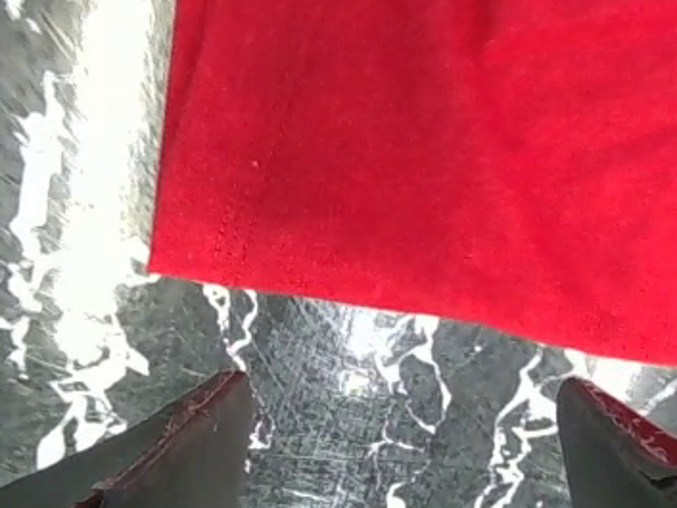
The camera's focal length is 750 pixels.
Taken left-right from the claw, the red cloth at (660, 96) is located 7.0 centimeters right.
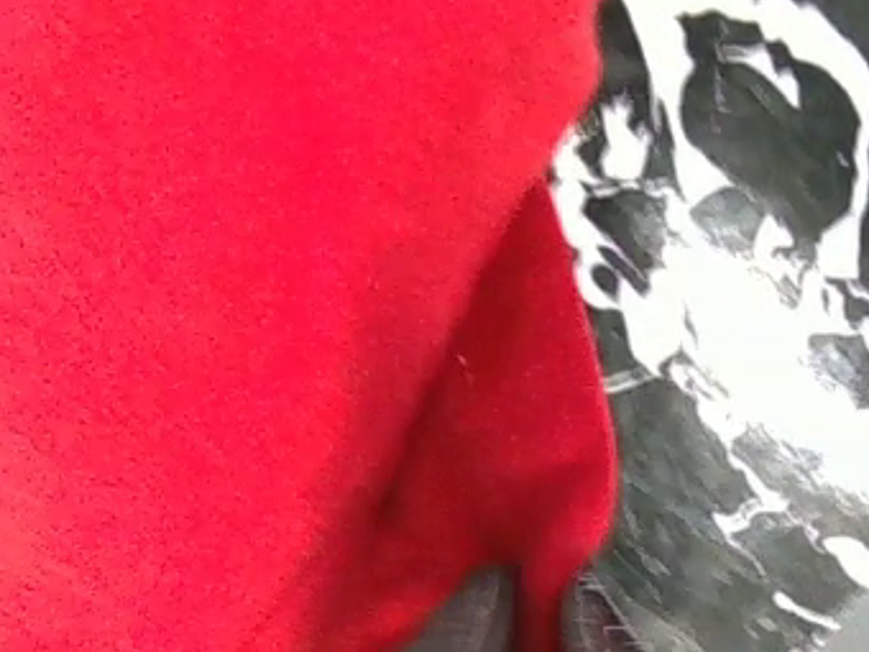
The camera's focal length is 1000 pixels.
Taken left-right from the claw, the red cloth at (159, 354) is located 5.0 centimeters left.
